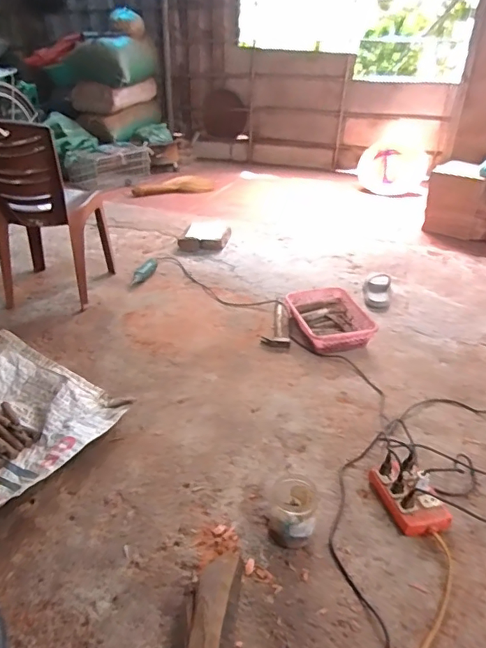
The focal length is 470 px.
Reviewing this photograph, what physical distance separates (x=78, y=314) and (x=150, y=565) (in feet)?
3.44

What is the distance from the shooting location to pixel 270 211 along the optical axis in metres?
2.53

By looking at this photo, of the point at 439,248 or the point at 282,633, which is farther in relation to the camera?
the point at 439,248

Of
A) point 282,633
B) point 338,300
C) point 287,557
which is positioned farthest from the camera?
point 338,300

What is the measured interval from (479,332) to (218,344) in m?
0.87

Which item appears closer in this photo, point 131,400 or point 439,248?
point 131,400

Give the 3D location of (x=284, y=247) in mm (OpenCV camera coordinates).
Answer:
(185, -339, 2169)

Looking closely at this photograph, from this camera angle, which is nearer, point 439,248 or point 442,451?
point 442,451

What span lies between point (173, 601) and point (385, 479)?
508mm

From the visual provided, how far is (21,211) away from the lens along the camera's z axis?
5.212ft

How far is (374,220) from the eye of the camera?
2.48m

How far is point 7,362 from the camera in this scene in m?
1.27

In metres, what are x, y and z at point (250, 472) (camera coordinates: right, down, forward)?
(0.017, 0.350, 1.098)

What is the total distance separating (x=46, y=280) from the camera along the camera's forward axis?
6.152ft

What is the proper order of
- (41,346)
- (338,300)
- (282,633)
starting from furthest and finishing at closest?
(338,300) → (41,346) → (282,633)

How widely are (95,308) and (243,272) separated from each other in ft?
2.05

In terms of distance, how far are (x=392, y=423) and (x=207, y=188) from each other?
1.97 meters

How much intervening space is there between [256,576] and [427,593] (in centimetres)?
30.8

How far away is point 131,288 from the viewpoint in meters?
1.89

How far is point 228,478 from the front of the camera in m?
1.08

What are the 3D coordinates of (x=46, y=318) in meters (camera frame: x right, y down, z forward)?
(-0.708, -0.018, 1.671)

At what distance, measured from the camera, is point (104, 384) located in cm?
134.7

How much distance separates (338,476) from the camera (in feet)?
3.57
